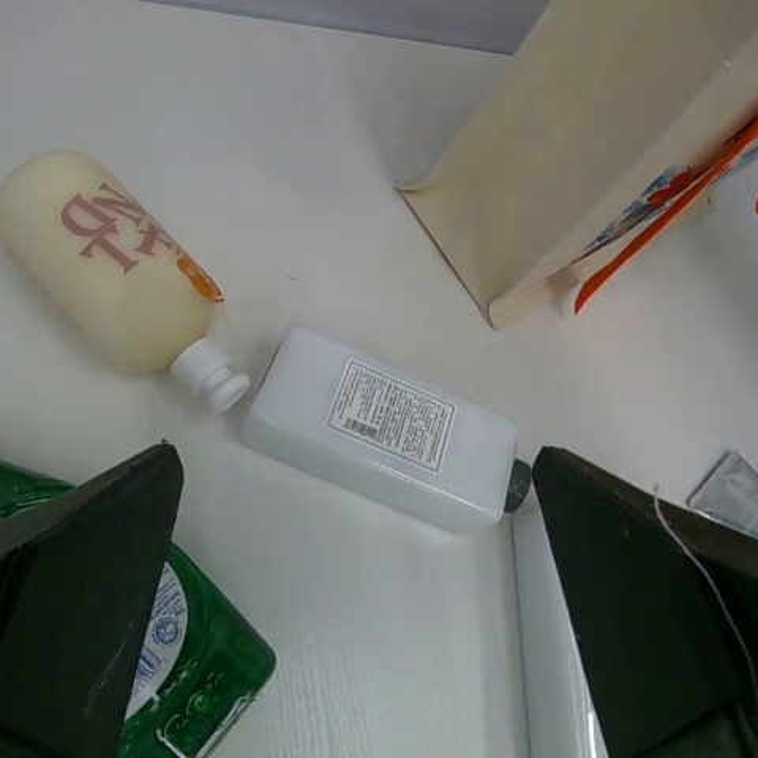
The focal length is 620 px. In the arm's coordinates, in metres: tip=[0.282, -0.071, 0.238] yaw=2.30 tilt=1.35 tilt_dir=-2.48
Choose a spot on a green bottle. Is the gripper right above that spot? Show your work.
Green bottle: pixel (201, 665)
Spot straight below the gripper: (239, 594)
Gap right in the picture ≈ -0.020 m
Gap up in the picture ≈ -0.039 m
Picture right, in the arm's axes = (cos(yaw), sin(yaw)) = (cos(2.30), sin(2.30)) = (-0.666, 0.746)
Picture up, in the arm's axes = (-sin(yaw), cos(yaw)) = (-0.746, -0.666)
Move = gap right * picture right + gap up * picture up = -0.020 * (-0.666, 0.746) + (-0.039) * (-0.746, -0.666) = (0.042, 0.011) m
Target = tip + move = (0.282, -0.071) + (0.042, 0.011) = (0.324, -0.060) m
Length of the move = sqrt(0.042^2 + 0.011^2) = 0.043 m
Lined up (within 0.02 m)? 0.043 >= 0.02, so no
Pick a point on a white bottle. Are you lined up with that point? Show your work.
White bottle: pixel (382, 428)
Spot straight below the gripper: (239, 594)
Gap right in the picture ≈ 0.070 m
Gap up in the picture ≈ 0.093 m
Picture right, in the arm's axes = (cos(yaw), sin(yaw)) = (cos(2.30), sin(2.30)) = (-0.666, 0.746)
Picture up, in the arm's axes = (-sin(yaw), cos(yaw)) = (-0.746, -0.666)
Move = gap right * picture right + gap up * picture up = 0.070 * (-0.666, 0.746) + 0.093 * (-0.746, -0.666) = (-0.116, -0.010) m
Target = tip + move = (0.282, -0.071) + (-0.116, -0.010) = (0.166, -0.081) m
Length of the move = sqrt((-0.116)^2 + (-0.010)^2) = 0.116 m
Lined up (within 0.02 m)? 0.116 >= 0.02, so no
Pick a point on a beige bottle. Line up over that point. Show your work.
Beige bottle: pixel (116, 261)
Spot straight below the gripper: (239, 594)
Gap right in the picture ≈ -0.091 m
Gap up in the picture ≈ 0.154 m
Picture right, in the arm's axes = (cos(yaw), sin(yaw)) = (cos(2.30), sin(2.30)) = (-0.666, 0.746)
Picture up, in the arm's axes = (-sin(yaw), cos(yaw)) = (-0.746, -0.666)
Move = gap right * picture right + gap up * picture up = -0.091 * (-0.666, 0.746) + 0.154 * (-0.746, -0.666) = (-0.054, -0.170) m
Target = tip + move = (0.282, -0.071) + (-0.054, -0.170) = (0.228, -0.241) m
Length of the move = sqrt((-0.054)^2 + (-0.170)^2) = 0.178 m
Lined up before the move (within 0.02 m)? 0.178 >= 0.02, so no
